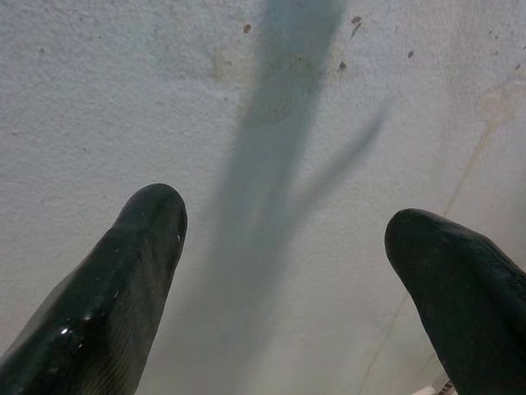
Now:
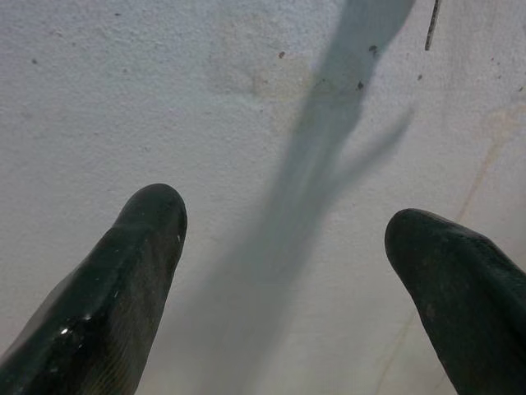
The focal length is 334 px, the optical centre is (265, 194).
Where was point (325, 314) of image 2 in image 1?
[309, 315]
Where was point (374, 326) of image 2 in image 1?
[361, 321]
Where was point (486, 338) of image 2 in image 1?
on the gripper
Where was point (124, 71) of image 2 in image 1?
[41, 51]
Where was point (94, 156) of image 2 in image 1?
[17, 162]
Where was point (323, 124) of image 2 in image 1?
[301, 112]
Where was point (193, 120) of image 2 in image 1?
[142, 112]
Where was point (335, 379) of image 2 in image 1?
[322, 376]
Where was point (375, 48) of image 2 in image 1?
[359, 19]
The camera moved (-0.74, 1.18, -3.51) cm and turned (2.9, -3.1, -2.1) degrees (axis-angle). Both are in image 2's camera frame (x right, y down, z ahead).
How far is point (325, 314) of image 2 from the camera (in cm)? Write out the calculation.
In image 1: (309, 315)
Lens distortion: small
Corrected for the turn = (309, 315) rotated by (-2.9, 3.1, 2.1) degrees = (324, 338)
Disparity in y = 338 - 314 = 24 px
Pixels from centre = 338 - 194 = 144 px
Depth = (focal length × move down - pixels from centre × move ahead) / disparity = (334 × 1.18 - 144 × (-3.51)) / 24 = (394.12 - (-505.44)) / 24 = 899.56 / 24 = 37.5 cm
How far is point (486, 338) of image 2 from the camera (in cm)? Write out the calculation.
In image 1: it moves with the camera, so can't triangulate
Estimated depth ≈ 6.3 cm
